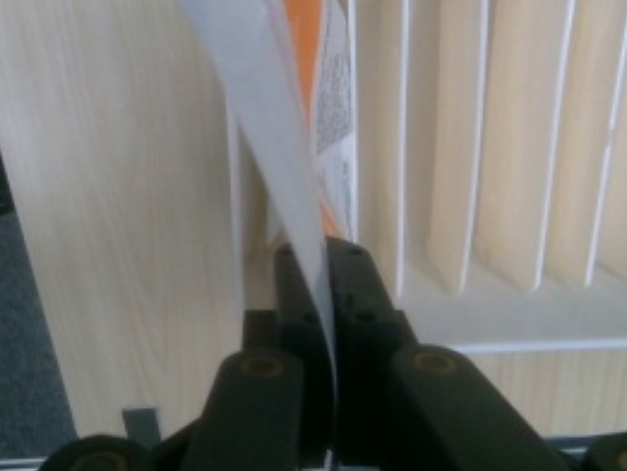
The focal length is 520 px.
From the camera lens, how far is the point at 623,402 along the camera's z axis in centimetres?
33.5

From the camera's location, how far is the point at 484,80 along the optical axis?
0.244 meters

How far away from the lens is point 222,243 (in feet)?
0.914

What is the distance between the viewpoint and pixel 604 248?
26.0 cm

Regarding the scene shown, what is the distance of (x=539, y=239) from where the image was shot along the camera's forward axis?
0.803ft

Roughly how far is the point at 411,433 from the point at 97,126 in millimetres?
238

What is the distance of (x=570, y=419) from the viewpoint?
33.7 centimetres

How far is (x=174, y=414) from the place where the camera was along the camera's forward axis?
0.312m

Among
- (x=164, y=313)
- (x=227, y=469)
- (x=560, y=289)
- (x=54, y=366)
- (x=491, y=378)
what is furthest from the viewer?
(x=54, y=366)

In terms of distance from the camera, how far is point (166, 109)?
0.253 meters

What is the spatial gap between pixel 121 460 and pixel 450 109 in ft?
0.757

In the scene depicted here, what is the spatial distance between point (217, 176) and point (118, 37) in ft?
0.264

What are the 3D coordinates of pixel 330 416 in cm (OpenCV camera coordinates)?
(0.2, 2.8, 8.0)

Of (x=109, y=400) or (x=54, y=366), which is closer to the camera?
(x=109, y=400)

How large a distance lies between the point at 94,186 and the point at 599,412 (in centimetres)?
32.8

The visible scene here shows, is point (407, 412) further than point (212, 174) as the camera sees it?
No

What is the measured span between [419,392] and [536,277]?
0.193 metres

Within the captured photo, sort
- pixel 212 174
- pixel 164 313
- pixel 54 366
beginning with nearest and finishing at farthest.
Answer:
pixel 212 174
pixel 164 313
pixel 54 366

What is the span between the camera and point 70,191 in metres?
0.262

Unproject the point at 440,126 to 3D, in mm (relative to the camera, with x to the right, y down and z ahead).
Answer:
(60, -52, 256)

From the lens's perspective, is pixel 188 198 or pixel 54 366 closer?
pixel 188 198

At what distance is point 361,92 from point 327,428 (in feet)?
0.650

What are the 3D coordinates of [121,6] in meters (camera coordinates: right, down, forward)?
(-0.089, -0.106, 0.236)
